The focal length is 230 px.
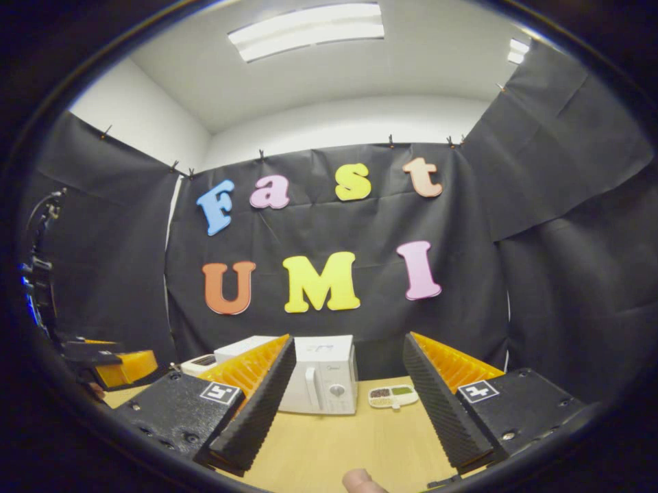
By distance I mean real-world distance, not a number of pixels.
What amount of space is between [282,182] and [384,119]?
3.758 ft

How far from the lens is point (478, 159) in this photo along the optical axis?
0.892 meters

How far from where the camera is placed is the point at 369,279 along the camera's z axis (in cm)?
94.0

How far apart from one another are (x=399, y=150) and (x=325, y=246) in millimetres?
761

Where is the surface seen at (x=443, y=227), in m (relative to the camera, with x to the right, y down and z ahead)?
(0.529, -0.102, 0.922)

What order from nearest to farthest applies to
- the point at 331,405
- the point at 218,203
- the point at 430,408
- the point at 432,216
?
1. the point at 430,408
2. the point at 331,405
3. the point at 432,216
4. the point at 218,203

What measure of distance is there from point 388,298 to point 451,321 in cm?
32.1

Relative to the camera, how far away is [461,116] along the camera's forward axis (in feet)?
4.674

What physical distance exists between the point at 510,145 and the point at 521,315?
0.862m

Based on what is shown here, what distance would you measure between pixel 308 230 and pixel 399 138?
2.798ft

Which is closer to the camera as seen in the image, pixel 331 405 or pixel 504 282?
pixel 331 405

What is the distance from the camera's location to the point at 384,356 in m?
0.814

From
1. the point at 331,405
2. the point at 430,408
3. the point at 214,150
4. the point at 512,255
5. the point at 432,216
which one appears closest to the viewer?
the point at 430,408

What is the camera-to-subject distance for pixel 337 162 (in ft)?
3.728

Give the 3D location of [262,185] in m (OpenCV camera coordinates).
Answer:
(-0.362, -0.373, 1.118)

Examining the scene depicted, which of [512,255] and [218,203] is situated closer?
[512,255]

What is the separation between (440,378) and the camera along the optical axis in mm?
80

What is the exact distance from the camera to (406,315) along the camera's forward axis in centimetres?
85.7

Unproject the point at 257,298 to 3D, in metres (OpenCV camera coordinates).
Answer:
(-0.337, 0.271, 0.963)

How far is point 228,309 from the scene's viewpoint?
94.8 centimetres

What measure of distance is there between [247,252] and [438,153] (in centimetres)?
121.9

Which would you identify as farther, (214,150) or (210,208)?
(214,150)

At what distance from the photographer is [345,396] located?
1.536 feet
